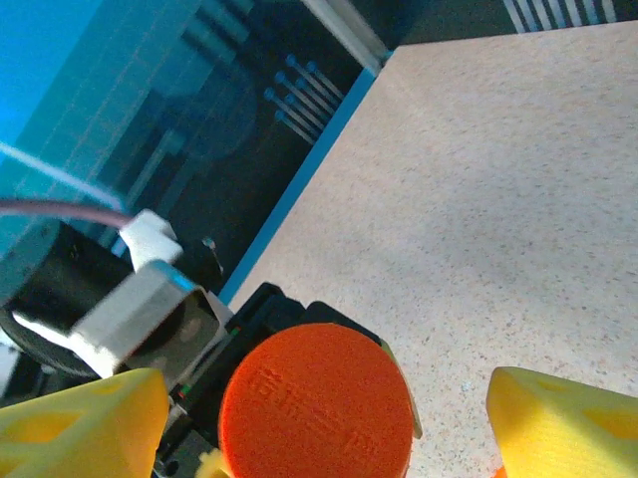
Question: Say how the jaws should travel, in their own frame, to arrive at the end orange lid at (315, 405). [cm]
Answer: Left: 0.3 centimeters; down: 0.4 centimeters; back: 0.2 centimeters

